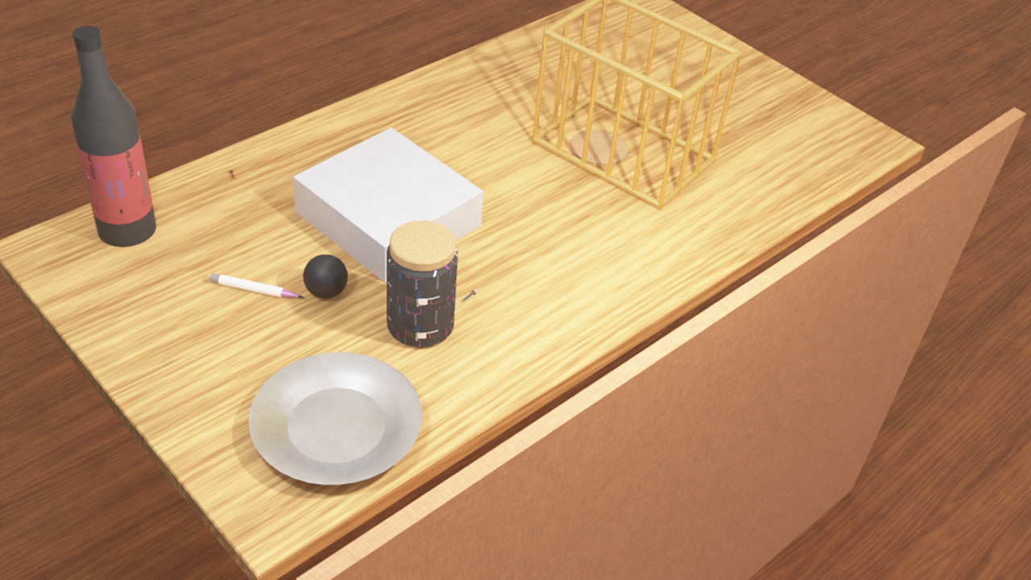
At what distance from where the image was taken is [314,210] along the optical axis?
154.9 centimetres

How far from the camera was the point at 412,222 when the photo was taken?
1373 millimetres

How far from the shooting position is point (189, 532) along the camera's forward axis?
6.964 feet

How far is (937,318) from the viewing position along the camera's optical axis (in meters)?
2.69

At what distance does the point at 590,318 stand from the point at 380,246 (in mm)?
285

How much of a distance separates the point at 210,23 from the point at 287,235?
203.5 centimetres

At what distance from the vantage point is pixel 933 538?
2.24 meters

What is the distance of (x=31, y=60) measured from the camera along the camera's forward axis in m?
3.17

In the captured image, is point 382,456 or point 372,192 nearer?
point 382,456

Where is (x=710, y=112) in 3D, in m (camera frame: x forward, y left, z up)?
(1.631, -0.278, 0.252)

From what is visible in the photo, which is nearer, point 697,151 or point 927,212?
point 927,212

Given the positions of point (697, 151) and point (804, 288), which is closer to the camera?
point (804, 288)

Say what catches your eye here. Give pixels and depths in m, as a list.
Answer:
- ball (325, 276): 1.435 m
- jar (421, 283): 1.341 m

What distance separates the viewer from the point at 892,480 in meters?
2.33

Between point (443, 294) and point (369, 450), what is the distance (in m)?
0.21

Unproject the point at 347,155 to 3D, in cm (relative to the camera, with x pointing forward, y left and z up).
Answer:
(158.9, 23.3, 18.6)

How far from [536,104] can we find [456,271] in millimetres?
422

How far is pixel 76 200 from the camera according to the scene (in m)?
2.76
